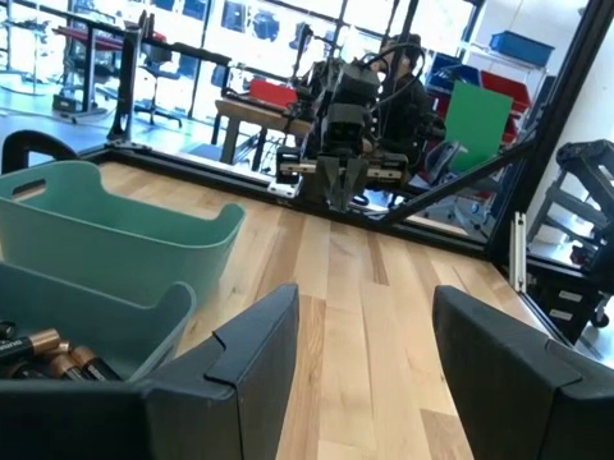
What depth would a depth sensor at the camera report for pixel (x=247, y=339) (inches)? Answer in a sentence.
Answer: The depth is 2.9 inches.
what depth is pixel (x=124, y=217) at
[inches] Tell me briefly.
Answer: Around 18.1 inches.
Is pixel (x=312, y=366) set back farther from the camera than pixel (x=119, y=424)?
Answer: Yes
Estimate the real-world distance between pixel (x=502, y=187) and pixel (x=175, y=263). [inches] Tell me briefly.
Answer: Around 24.4 inches, point to point.
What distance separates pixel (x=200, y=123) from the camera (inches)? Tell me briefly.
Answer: About 128.6 inches from the camera.
